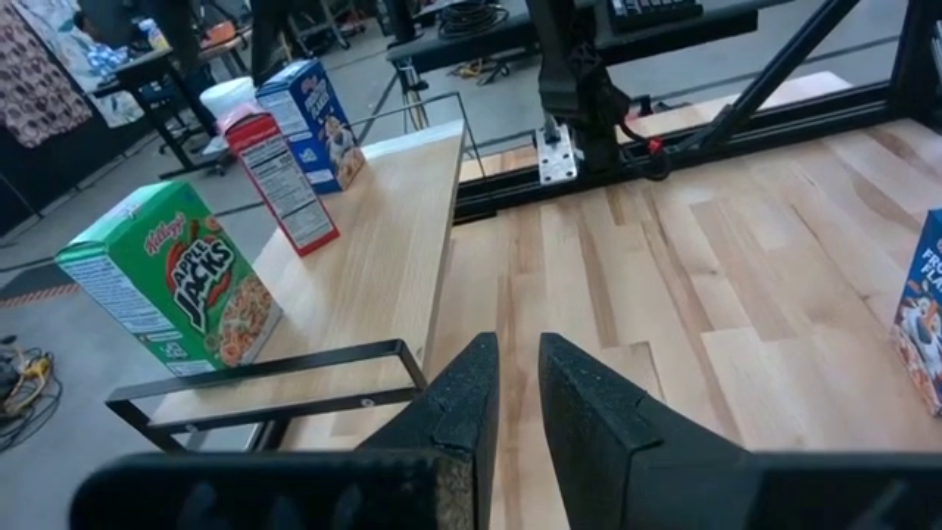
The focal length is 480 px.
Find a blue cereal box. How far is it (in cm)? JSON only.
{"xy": [296, 96], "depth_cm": 46.0}
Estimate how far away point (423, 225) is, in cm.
41.2
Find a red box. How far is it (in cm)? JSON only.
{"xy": [246, 125], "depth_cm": 36.8}
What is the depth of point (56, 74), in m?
4.432
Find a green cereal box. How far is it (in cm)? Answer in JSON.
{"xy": [155, 262], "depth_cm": 27.4}
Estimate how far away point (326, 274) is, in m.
0.398
